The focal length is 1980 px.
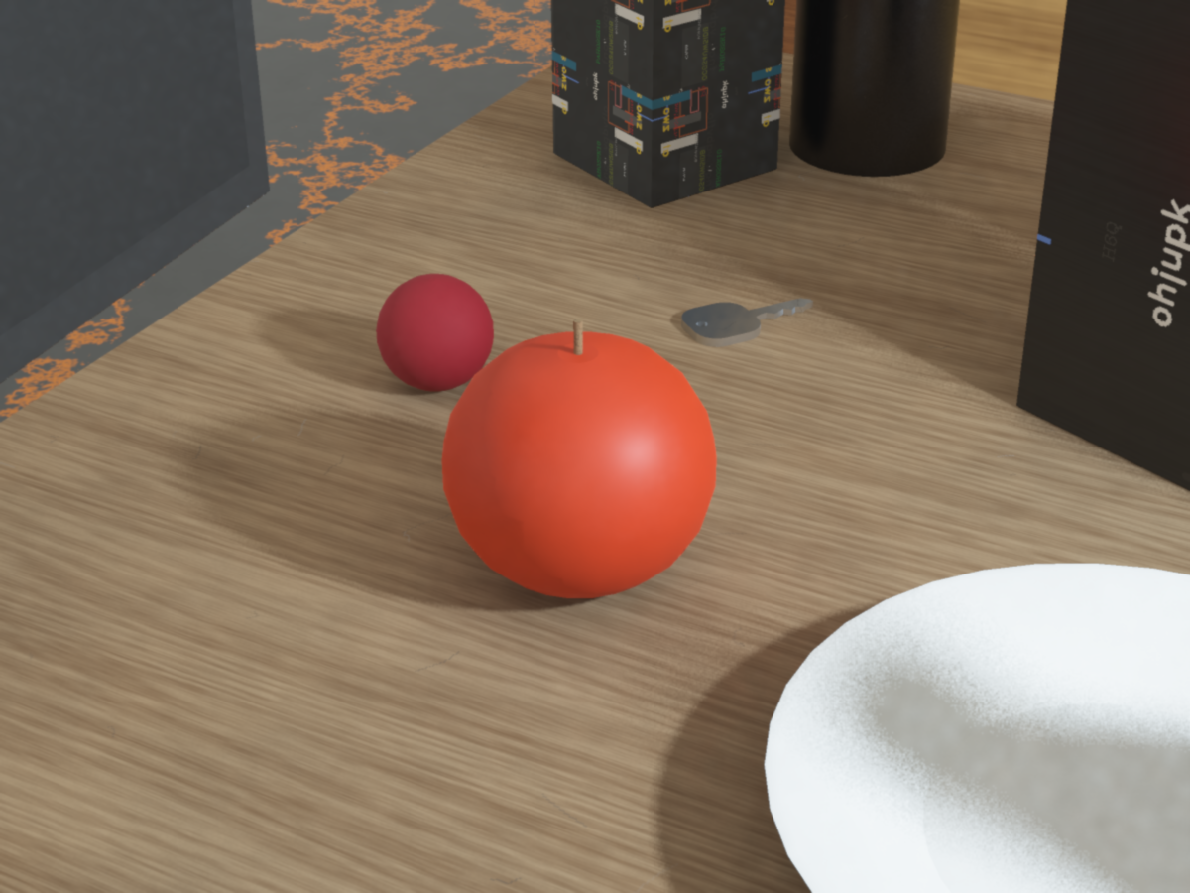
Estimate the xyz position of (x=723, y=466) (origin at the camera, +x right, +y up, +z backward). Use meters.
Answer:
(0.041, -0.007, -0.634)

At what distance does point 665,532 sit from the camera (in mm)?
543

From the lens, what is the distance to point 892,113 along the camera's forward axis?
0.813 meters

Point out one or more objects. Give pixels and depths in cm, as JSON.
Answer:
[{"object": "ball", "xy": [434, 332], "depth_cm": 65.1}]

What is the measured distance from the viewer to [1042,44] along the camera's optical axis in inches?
47.18

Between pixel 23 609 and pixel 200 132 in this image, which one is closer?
pixel 200 132

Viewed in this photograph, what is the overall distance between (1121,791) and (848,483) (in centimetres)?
15.8

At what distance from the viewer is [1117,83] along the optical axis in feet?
1.928

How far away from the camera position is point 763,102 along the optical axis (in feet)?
2.663

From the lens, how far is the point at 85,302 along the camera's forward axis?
46.8 cm

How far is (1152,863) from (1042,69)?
2.672 feet

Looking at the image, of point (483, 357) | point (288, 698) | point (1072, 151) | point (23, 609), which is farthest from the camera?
point (483, 357)

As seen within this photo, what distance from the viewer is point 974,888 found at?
468mm

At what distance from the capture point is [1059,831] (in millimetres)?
484

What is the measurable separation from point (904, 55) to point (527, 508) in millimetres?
350

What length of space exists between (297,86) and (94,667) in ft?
8.198

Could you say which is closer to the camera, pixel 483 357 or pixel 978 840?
pixel 978 840

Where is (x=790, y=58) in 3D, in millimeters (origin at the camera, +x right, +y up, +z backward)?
(94, 186, -946)
